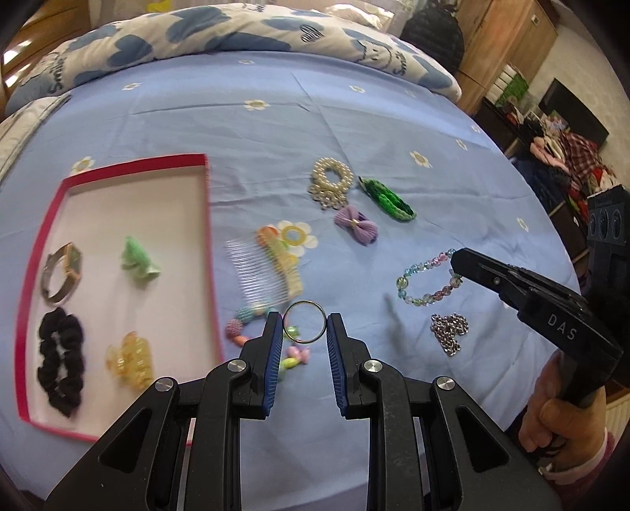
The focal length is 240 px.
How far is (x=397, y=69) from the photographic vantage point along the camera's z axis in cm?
70.9

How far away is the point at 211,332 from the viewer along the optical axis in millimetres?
177

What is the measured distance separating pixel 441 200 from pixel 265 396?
402 mm

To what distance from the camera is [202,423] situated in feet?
0.17

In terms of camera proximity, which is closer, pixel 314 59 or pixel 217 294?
pixel 217 294

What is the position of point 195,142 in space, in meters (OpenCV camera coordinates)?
(-0.155, -0.168, 0.295)

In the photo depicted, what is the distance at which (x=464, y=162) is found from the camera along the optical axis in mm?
481

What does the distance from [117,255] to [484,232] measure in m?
0.53

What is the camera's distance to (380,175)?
343 millimetres

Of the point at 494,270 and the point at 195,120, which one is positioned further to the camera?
the point at 195,120

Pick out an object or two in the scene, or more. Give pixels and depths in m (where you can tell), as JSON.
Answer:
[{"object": "thin ring", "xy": [304, 313]}, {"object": "red tray", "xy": [120, 169], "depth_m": 0.221}]

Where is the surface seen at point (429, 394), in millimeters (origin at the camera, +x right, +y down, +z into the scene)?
(43, 46, 66)

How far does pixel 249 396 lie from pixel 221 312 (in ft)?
0.42

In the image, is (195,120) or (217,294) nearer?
(217,294)

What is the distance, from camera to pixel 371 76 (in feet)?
2.17

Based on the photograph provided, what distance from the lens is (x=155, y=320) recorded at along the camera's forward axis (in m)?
0.17

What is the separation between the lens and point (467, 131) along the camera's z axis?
652 millimetres

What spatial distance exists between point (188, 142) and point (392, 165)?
323 mm
